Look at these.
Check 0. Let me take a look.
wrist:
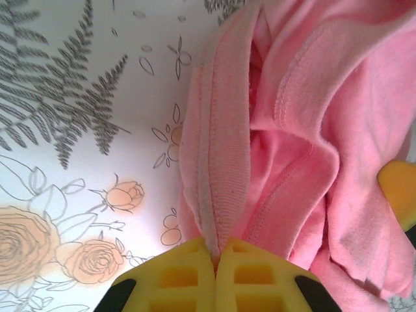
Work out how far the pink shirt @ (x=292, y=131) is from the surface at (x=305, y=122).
9 mm
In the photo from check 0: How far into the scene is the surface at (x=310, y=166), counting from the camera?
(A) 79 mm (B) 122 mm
B
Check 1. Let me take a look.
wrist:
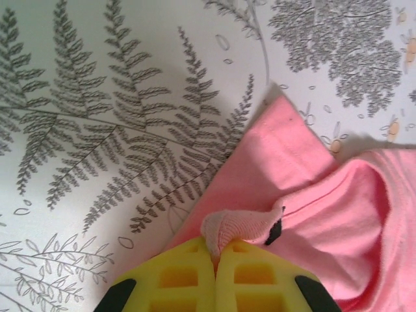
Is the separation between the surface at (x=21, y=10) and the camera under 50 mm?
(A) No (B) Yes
A
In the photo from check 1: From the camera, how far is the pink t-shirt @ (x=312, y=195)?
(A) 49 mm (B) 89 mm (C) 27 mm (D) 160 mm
D
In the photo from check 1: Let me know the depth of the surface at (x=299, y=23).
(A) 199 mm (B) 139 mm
B
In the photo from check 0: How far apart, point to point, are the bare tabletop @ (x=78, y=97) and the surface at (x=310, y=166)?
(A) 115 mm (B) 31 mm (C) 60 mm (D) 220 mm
A
